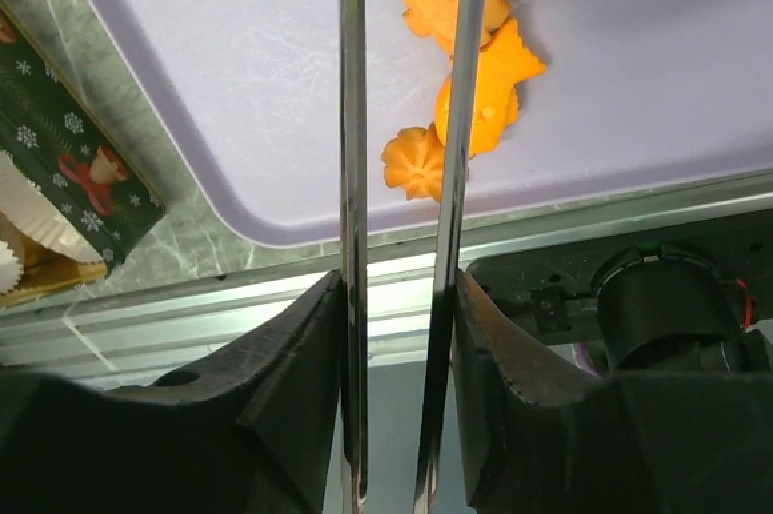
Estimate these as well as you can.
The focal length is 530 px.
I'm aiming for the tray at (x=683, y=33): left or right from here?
Right
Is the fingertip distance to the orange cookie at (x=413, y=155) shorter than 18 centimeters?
Yes
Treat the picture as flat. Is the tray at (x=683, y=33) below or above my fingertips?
Above
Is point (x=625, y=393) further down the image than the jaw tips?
Yes
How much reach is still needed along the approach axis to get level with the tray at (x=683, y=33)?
11.7 centimeters
